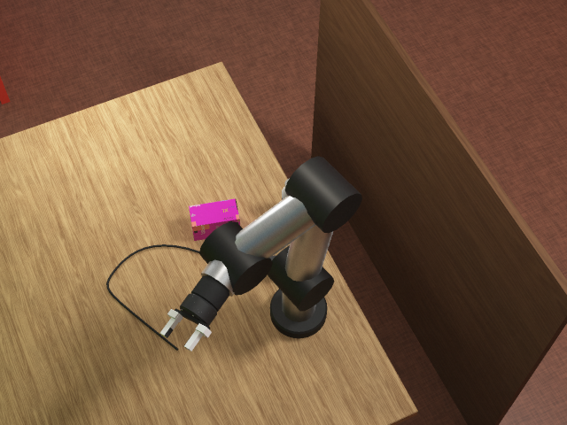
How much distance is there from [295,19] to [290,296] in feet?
6.30

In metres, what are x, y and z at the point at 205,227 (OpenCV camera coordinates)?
(-0.196, 0.039, 2.274)

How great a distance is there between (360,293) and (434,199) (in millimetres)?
729

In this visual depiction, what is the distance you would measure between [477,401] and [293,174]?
47.03 inches

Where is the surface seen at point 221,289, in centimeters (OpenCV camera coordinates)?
(-12.6, 15.9, 184.4)

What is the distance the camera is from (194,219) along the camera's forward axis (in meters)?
2.27

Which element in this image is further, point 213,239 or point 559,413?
point 559,413

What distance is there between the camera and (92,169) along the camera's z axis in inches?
95.73

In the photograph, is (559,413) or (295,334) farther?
(559,413)

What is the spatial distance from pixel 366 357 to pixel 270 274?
329 millimetres

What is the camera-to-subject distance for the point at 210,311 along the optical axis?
1830mm

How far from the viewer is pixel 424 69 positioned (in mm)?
3535

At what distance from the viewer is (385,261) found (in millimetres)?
2950

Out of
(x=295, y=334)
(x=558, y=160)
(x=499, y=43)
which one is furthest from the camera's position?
(x=499, y=43)

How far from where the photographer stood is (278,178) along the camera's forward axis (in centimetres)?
242.1

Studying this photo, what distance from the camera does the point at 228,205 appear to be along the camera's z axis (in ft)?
7.51

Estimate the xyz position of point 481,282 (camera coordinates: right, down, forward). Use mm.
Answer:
(505, 177, 2294)

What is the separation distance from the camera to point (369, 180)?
2801 mm

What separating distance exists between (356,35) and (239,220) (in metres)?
0.62

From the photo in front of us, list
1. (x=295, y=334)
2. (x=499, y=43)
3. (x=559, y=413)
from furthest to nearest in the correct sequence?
(x=499, y=43) > (x=559, y=413) > (x=295, y=334)

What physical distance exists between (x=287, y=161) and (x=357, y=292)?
0.58 m

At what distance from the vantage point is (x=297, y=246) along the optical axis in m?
1.91

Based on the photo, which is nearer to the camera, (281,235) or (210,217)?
(281,235)
